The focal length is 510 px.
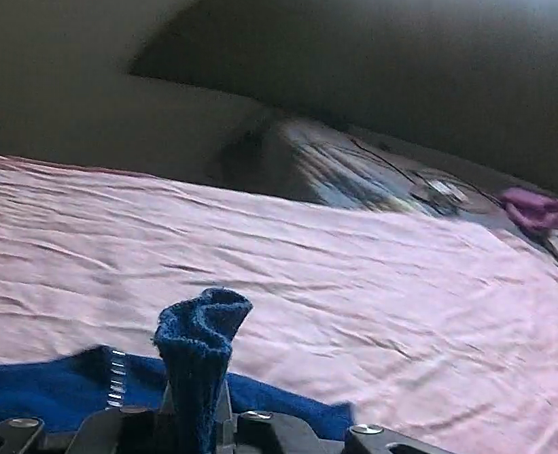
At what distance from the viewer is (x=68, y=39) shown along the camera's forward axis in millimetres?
1214

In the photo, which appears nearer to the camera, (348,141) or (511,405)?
(511,405)

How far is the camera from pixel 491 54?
1426 mm

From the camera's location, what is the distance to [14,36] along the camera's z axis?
3.855 ft

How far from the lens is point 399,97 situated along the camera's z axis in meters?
1.45

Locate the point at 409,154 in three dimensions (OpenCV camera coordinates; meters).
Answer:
(0.369, -0.205, 1.389)

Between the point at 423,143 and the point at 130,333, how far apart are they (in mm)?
1344

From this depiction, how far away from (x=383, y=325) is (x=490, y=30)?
1296 millimetres

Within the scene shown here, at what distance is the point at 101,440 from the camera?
83mm

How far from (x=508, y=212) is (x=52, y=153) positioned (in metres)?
1.23

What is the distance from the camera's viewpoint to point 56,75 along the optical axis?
1250mm

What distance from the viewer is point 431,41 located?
4.543 ft

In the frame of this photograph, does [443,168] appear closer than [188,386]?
No

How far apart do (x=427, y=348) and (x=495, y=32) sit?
1310mm

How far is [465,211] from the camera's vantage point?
3.360ft

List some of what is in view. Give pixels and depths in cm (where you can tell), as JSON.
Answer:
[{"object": "blue sleeve", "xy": [202, 346]}, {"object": "purple cloth", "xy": [538, 213], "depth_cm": 109.8}]

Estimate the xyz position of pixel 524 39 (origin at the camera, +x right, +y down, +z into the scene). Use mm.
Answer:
(802, -606, 1417)
